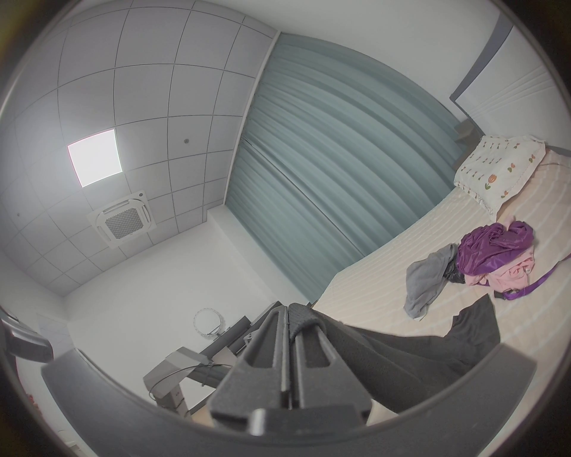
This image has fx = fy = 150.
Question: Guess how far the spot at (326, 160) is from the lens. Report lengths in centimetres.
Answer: 161.4cm

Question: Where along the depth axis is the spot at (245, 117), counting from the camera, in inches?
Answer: 78.1in

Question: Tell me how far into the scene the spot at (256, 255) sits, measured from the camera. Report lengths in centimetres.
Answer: 304.1cm

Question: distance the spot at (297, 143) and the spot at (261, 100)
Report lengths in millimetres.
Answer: 885mm

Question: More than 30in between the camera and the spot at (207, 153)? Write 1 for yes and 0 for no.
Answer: 1

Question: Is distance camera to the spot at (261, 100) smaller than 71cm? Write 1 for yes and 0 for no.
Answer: 0

